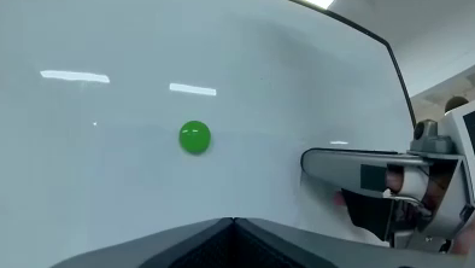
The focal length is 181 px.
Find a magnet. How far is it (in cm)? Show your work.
Position in the image: (194, 139)
Endpoints: (194, 121), (194, 155)
Apparent size = 155 - 121 = 34 px
True size: about 3.2 cm
Depth = focal length * true size / apparent size = 181 * 3.2 / 34 = 17.0 cm
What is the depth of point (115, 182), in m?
0.14
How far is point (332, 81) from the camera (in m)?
0.26
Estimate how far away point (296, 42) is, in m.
0.26
